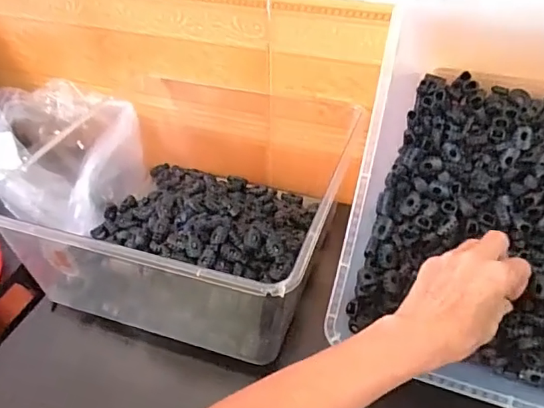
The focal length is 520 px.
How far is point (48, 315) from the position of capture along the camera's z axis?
0.550 m

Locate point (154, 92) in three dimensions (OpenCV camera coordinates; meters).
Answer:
(-0.156, -0.146, 0.681)

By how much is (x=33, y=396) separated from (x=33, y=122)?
1.288 ft

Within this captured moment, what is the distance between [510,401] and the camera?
399 millimetres

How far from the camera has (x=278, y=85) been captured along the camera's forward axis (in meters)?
0.630

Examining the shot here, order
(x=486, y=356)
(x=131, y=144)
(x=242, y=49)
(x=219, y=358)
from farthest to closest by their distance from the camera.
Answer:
(x=131, y=144) > (x=242, y=49) > (x=219, y=358) > (x=486, y=356)

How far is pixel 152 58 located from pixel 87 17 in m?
0.100

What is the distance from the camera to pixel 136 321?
1.627ft

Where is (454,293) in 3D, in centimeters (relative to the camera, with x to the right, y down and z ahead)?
(13.0, 6.5, 37.5)

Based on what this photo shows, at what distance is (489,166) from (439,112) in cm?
7.0

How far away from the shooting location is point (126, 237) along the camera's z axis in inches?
22.65

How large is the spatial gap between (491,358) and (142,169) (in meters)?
0.499

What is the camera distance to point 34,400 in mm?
547

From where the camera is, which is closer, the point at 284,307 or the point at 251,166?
the point at 284,307

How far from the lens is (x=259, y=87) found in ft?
2.097

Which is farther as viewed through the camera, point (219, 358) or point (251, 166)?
point (251, 166)

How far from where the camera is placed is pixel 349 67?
0.588 metres

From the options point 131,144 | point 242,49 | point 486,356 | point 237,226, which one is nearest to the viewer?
point 486,356

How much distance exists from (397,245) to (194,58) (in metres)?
0.344

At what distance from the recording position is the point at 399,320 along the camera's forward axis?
14.59 inches

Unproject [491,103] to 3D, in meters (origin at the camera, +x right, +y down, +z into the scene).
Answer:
(0.210, -0.096, 0.510)

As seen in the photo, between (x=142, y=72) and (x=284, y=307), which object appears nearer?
(x=284, y=307)

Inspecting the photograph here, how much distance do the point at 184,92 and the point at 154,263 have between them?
324 mm
